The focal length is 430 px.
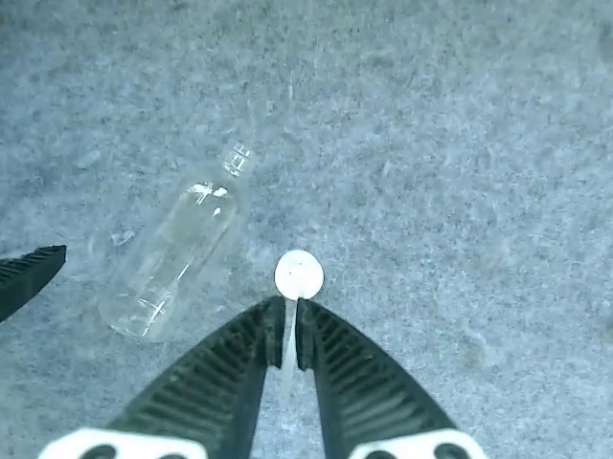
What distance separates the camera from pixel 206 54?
232 mm

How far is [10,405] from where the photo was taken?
25.9 centimetres

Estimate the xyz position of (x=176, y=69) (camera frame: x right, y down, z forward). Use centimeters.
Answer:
(-7.6, -8.7, 23.3)

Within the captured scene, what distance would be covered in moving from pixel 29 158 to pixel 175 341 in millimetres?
131

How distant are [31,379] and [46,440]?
0.040 meters

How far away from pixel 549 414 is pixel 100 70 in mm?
322

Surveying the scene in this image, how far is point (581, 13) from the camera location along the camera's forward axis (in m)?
0.229

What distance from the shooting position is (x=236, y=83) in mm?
234

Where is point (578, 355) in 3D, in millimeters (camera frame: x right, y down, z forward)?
(152, 73, 251)

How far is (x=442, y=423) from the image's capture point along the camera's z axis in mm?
82

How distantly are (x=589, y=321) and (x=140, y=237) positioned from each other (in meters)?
0.261

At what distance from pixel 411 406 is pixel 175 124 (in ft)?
0.661

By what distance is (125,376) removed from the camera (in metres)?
0.256

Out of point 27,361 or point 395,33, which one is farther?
point 27,361

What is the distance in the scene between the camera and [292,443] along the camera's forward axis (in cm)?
26.1

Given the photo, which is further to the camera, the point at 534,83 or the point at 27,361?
the point at 27,361

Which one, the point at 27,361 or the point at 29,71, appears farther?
the point at 27,361

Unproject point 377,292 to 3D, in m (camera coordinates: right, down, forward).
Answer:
(0.035, 0.036, 0.248)

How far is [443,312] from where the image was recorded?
0.248 metres

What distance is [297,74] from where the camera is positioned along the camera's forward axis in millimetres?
233

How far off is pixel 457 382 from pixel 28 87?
0.293 m
